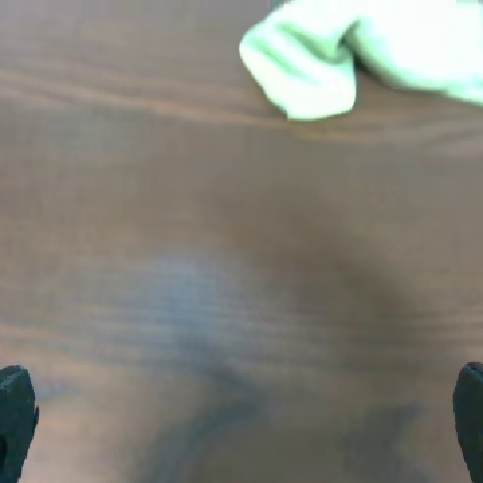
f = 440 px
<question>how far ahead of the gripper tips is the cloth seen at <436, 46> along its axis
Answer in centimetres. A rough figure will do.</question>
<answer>31</answer>
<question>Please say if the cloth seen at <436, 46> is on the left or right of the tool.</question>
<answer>right</answer>
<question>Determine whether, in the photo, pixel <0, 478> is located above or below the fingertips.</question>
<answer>below</answer>
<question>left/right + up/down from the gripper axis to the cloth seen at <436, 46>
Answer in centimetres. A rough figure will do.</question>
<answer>right by 16, up by 7</answer>
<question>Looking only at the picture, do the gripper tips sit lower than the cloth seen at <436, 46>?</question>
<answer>yes</answer>
